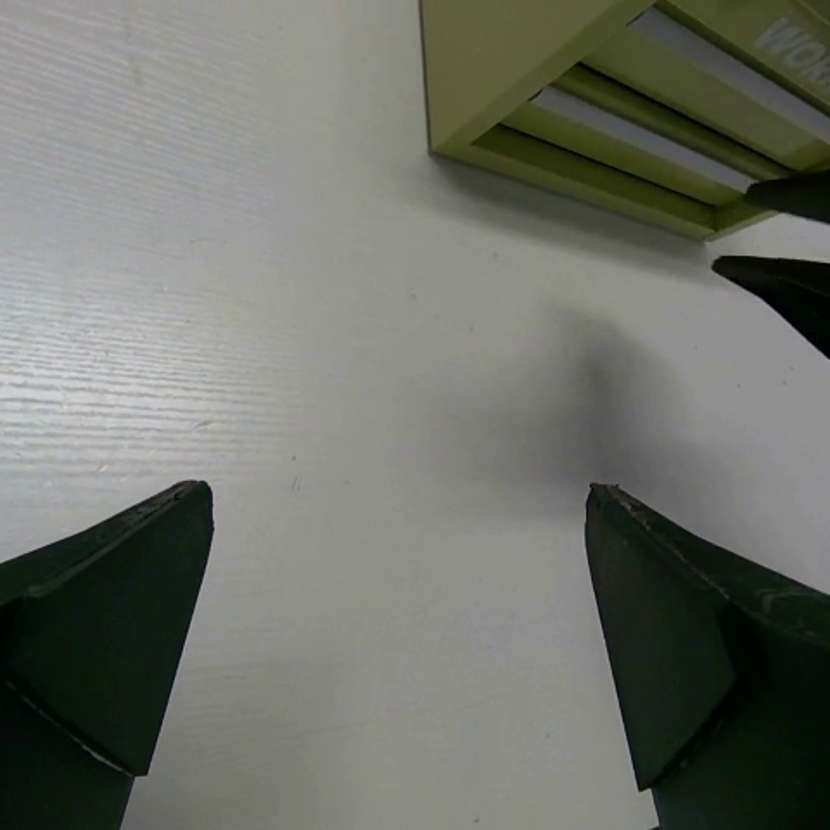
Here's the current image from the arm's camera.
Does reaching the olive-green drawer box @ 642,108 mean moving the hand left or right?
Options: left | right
right
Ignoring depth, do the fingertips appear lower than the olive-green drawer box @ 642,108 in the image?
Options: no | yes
yes
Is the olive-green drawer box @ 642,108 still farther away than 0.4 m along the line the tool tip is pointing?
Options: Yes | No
No
